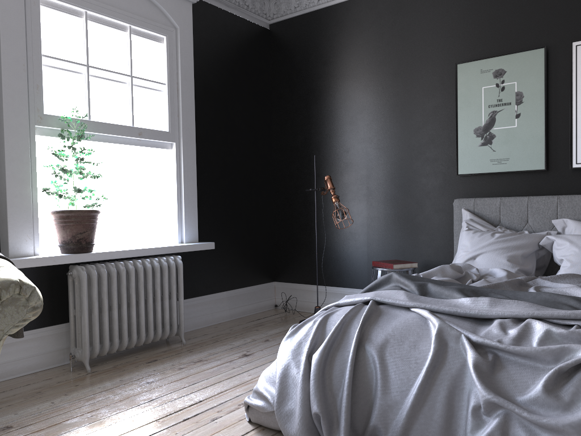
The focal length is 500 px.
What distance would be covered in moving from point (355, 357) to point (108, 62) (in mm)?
3373

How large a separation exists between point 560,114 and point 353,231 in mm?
2309

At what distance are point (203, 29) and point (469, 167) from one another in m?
3.10

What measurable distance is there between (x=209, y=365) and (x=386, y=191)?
262 centimetres

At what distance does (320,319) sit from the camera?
2757mm

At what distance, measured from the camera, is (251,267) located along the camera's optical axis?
19.6 feet

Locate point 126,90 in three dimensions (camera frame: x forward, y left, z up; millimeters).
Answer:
(4496, 1468, 1228)

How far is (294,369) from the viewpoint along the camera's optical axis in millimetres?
2595

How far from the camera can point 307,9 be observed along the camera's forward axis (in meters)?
5.84

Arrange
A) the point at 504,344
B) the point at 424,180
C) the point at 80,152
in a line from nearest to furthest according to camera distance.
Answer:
the point at 504,344 < the point at 80,152 < the point at 424,180

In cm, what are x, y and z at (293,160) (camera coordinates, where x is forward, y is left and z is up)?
(609, -3, 82)

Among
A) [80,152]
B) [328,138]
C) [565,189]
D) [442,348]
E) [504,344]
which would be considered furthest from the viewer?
[328,138]

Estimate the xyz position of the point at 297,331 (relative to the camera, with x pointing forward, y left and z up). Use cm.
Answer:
(289, -4, -59)

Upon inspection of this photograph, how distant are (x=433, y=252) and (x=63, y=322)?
3484 mm

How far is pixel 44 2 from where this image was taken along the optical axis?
3.90 m

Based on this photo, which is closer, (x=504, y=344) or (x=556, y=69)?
(x=504, y=344)

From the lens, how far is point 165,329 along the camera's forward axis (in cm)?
450

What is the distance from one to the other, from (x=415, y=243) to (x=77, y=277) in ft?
10.6

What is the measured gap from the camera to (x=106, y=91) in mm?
4336

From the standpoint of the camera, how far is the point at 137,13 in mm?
4578

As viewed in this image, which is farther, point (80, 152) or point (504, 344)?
point (80, 152)

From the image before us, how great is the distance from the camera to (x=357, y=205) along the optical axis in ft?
18.3

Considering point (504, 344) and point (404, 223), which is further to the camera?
point (404, 223)
